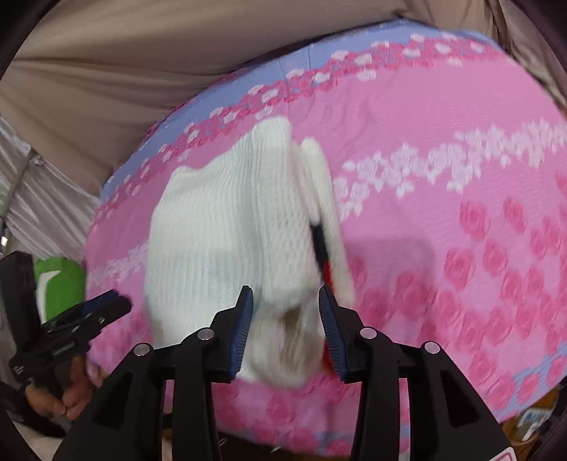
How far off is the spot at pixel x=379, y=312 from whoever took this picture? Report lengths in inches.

7 in

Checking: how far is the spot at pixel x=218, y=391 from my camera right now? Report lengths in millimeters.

203 mm

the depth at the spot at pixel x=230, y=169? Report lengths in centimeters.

23 cm

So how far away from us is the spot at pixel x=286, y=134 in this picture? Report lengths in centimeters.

19 cm

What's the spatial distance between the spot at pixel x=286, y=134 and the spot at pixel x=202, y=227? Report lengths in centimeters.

12 cm

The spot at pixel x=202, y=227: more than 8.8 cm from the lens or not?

yes

